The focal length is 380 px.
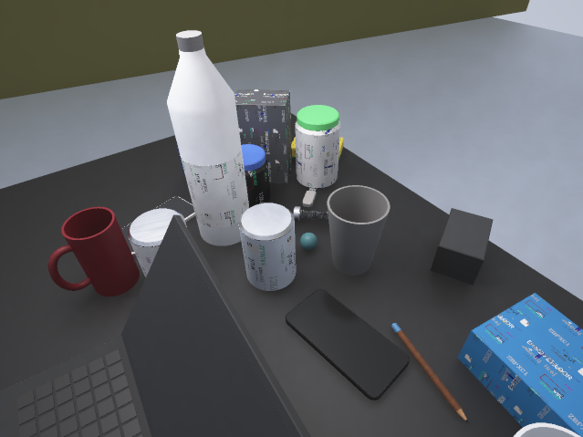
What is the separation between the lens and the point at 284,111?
25.28 inches

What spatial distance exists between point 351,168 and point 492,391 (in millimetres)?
473

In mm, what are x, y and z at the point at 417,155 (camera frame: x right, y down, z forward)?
(759, -380, 2283)

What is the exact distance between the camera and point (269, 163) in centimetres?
71.5

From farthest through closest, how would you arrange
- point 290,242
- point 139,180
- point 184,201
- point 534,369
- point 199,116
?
point 139,180 > point 184,201 > point 290,242 > point 199,116 > point 534,369

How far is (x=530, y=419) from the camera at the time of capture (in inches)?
15.23

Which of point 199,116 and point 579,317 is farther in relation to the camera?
point 579,317

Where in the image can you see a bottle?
[208,141]

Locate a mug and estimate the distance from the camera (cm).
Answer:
(97, 253), 49.1 cm

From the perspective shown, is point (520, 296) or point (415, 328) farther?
point (520, 296)

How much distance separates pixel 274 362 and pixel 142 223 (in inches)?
9.72

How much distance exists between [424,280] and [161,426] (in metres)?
0.386

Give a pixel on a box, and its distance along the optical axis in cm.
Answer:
(267, 128), 66.6 cm

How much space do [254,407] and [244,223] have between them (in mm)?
251

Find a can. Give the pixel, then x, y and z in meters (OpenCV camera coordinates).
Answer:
(268, 245), at (-0.029, 0.035, 0.481)

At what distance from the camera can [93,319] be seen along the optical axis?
51.8 cm

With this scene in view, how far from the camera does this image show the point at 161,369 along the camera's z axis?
0.396 meters

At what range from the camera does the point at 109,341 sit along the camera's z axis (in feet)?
1.570

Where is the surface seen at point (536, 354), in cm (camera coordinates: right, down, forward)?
(25.8, 14.3, 39.9)

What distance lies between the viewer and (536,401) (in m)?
0.373

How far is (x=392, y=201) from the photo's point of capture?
69.4 centimetres
